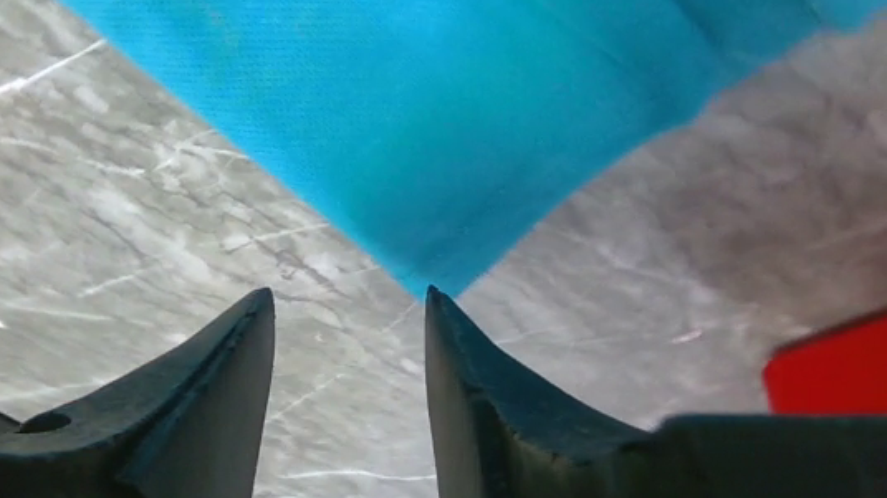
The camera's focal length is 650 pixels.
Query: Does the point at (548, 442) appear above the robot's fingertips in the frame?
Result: no
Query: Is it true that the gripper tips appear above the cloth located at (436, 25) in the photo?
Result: no
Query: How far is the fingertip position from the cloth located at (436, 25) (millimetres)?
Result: 68 millimetres
